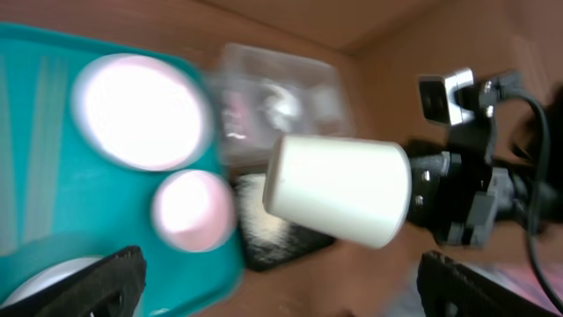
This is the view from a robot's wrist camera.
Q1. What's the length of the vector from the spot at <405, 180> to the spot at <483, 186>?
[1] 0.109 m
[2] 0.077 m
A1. [2]

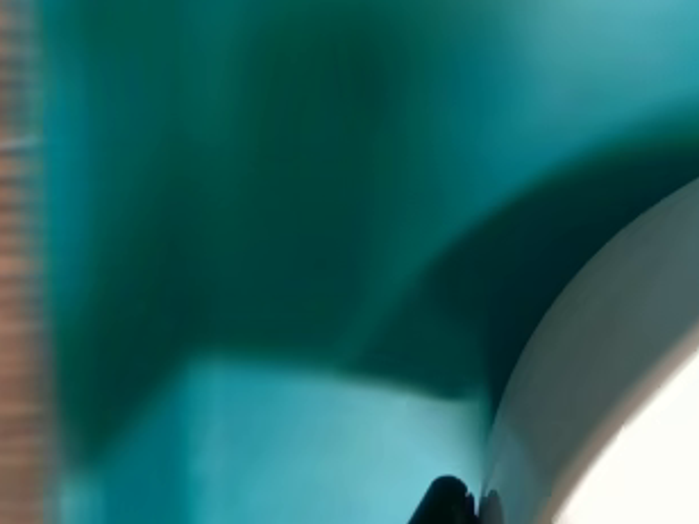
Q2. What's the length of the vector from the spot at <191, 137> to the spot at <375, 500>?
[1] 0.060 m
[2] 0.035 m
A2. [1]

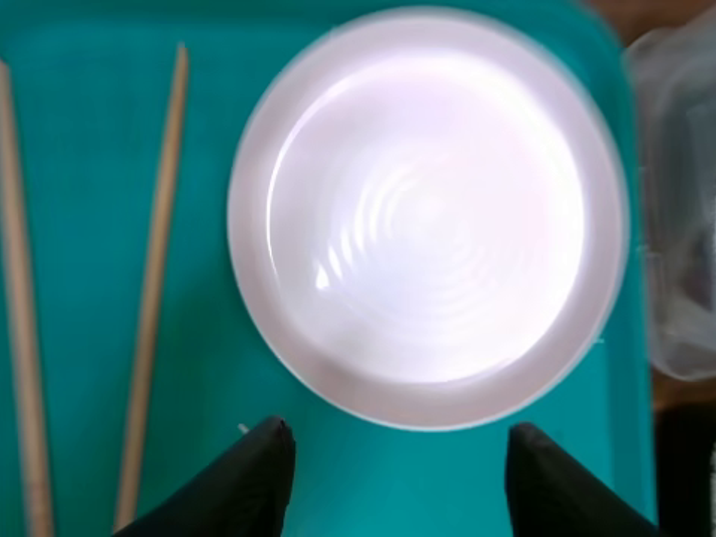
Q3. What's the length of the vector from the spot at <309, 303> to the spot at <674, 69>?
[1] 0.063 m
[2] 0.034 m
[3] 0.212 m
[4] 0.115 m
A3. [3]

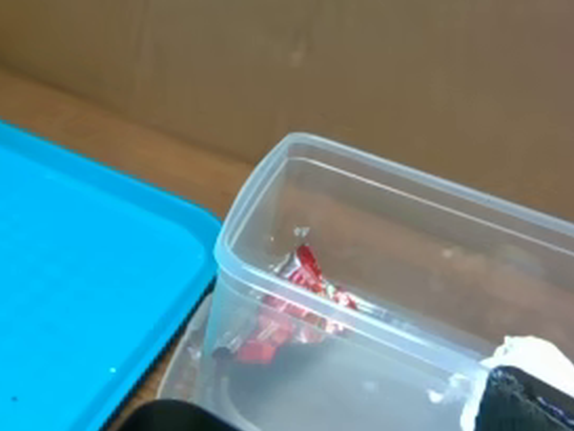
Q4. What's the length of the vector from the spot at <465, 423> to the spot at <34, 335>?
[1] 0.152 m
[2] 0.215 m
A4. [2]

